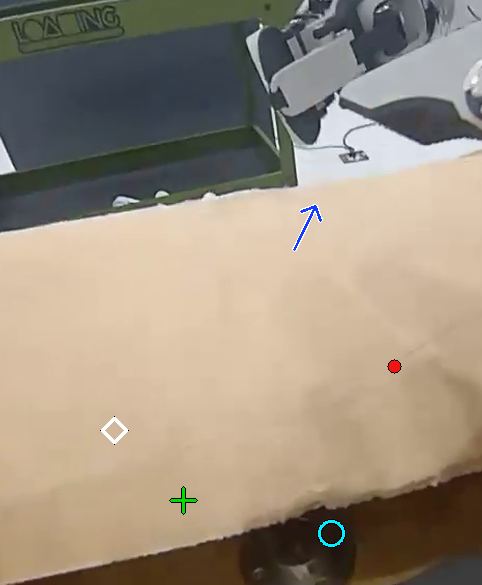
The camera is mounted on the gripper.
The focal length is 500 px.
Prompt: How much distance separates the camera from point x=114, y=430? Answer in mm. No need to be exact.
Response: 162 mm

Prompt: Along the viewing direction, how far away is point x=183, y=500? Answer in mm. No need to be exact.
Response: 148 mm

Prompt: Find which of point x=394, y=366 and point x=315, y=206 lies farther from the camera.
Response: point x=315, y=206

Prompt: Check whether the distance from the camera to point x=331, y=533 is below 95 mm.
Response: no

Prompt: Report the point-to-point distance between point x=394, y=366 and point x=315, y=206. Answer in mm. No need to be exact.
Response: 76 mm

